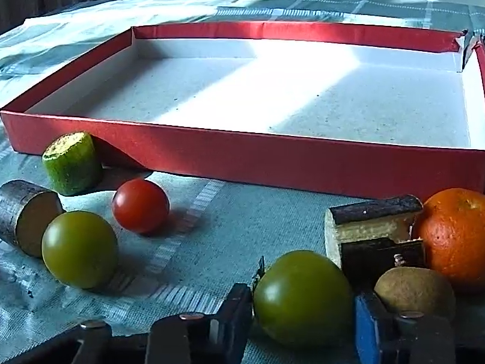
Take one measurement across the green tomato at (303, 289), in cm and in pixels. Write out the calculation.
True span ≈ 3.3 cm
Edge pixels: (303, 249), (303, 348)
Apparent span = 348 - 249 = 99 px
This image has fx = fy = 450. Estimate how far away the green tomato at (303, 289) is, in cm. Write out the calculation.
Depth = focal length * true span / apparent span = 450 * 3.3 / 99 = 15.0 cm
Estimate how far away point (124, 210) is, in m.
0.204
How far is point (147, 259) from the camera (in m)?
0.198
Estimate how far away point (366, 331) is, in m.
0.104
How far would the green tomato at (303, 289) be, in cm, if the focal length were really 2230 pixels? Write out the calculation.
Depth = focal length * true span / apparent span = 2230 * 3.3 / 99 = 74.3 cm
